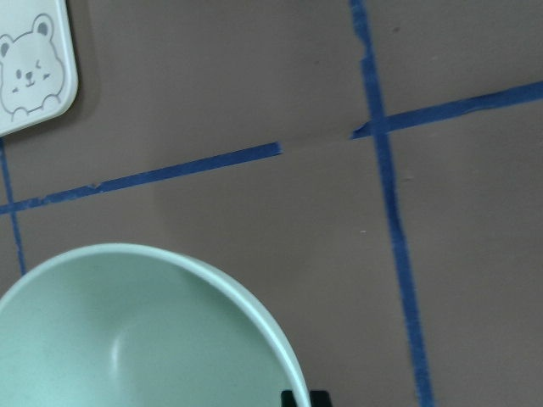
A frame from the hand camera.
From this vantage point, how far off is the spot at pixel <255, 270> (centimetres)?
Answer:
30.7 centimetres
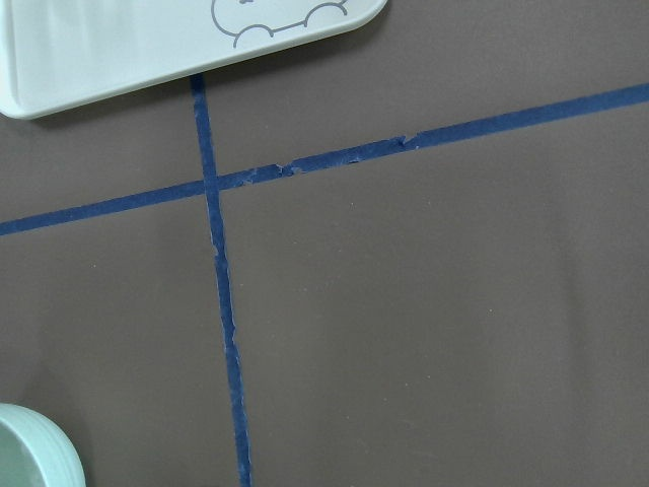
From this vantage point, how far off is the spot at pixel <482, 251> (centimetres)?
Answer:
27.4 centimetres
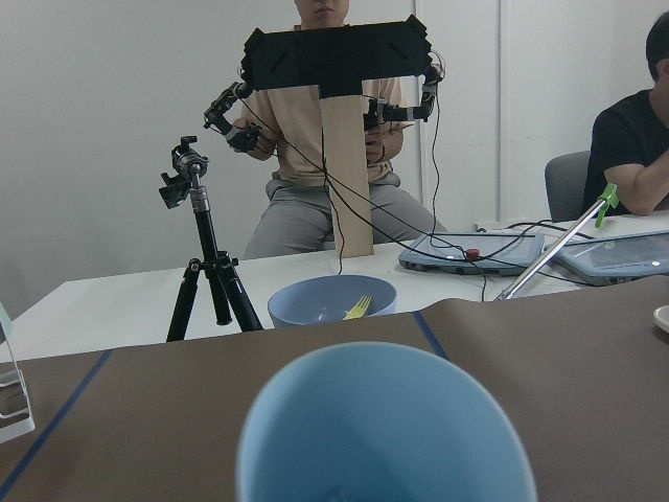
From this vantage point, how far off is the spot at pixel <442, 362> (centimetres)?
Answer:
19.2 centimetres
